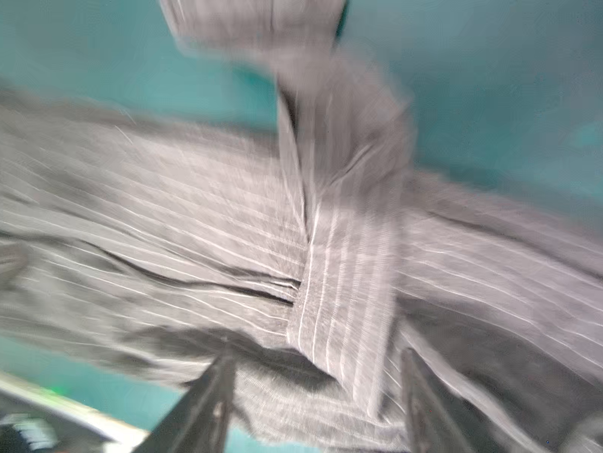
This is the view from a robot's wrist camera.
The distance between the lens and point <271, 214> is 0.20 m.
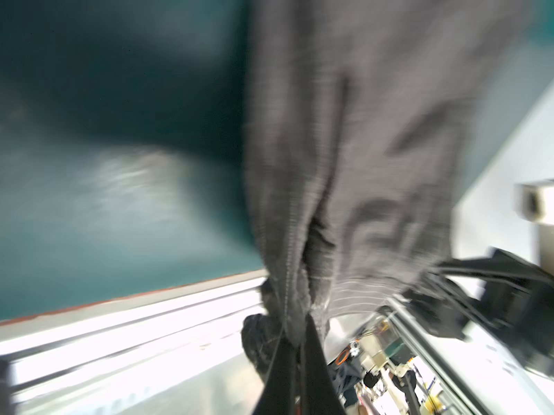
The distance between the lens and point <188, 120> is 0.10 m.
